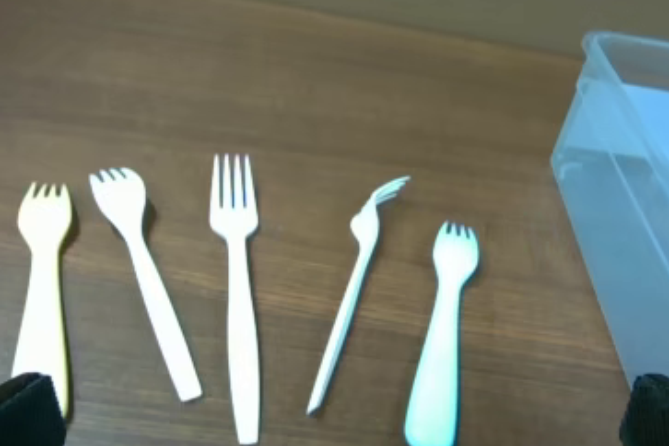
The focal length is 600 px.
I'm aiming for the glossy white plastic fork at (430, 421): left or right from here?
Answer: Right.
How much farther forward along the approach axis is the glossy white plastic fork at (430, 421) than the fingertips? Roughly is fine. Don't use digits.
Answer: Twelve centimetres.
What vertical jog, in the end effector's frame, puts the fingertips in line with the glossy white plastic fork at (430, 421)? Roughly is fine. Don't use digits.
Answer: Down thirteen centimetres.
